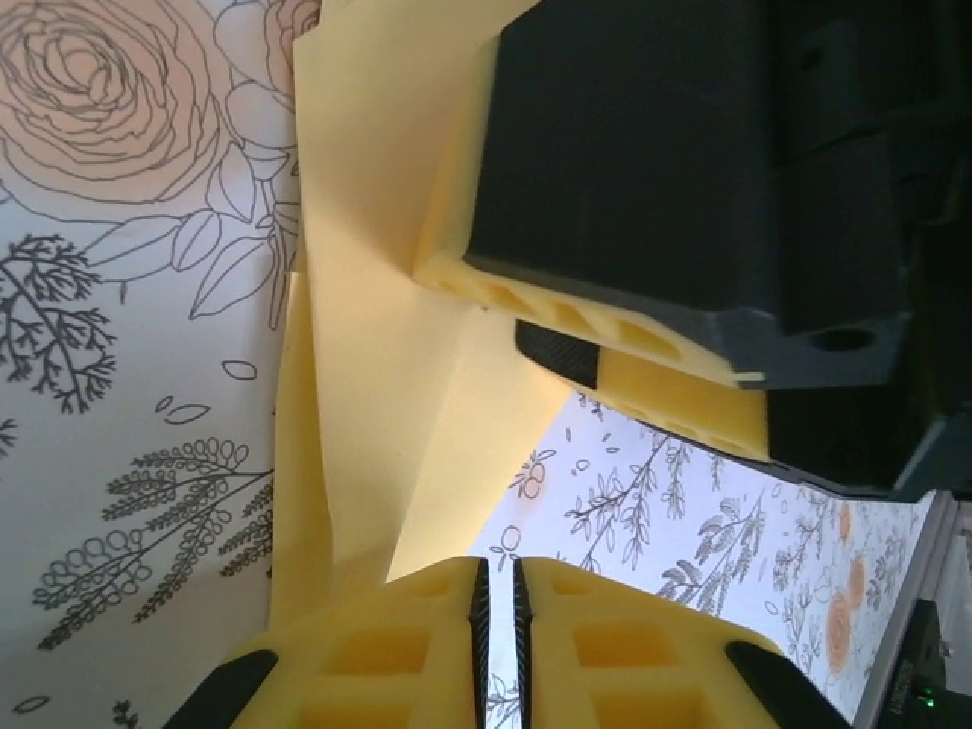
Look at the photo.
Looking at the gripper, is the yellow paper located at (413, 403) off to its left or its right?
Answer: Left.
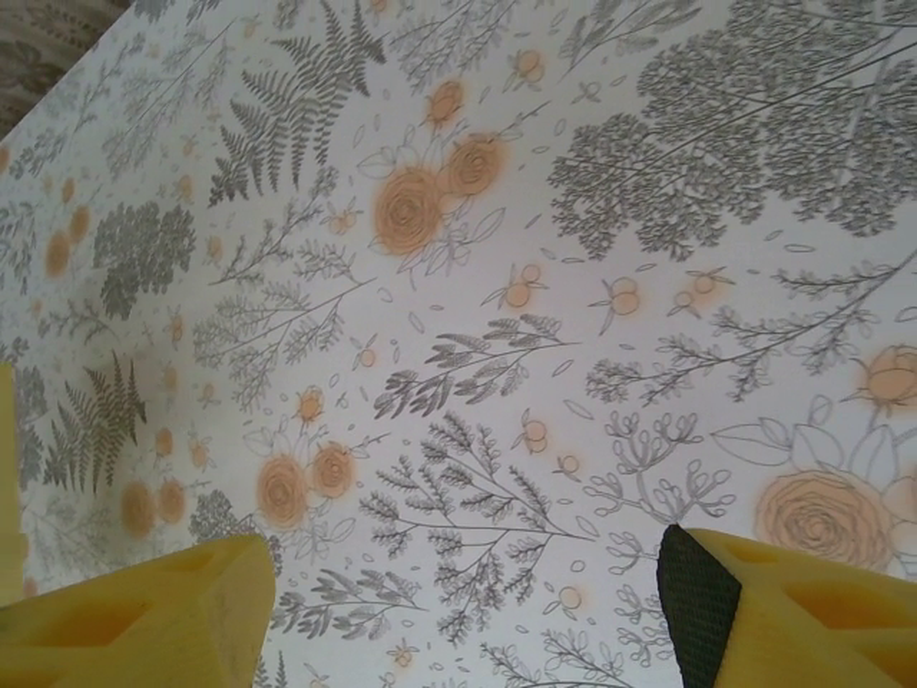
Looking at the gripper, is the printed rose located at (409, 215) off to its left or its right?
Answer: Left.
